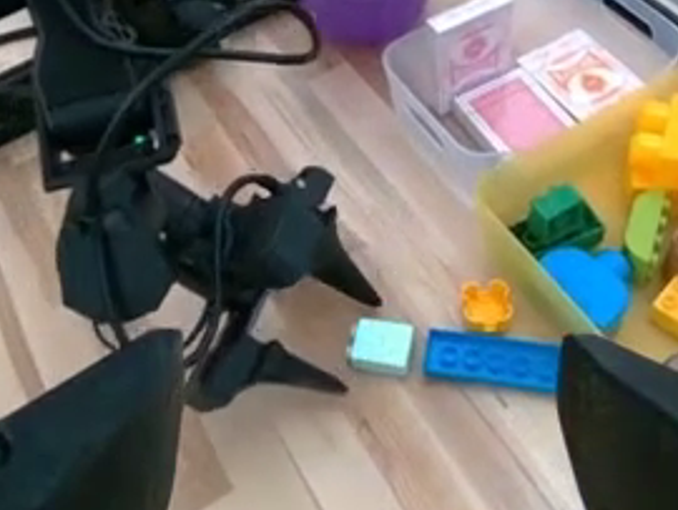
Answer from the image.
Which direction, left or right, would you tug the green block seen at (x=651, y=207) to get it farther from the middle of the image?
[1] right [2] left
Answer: [1] right
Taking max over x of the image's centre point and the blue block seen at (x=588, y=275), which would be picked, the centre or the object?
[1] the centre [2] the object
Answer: [2] the object
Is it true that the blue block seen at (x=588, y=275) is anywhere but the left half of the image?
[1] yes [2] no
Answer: [1] yes
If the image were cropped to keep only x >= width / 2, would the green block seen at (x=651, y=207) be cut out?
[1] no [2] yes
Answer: [1] no
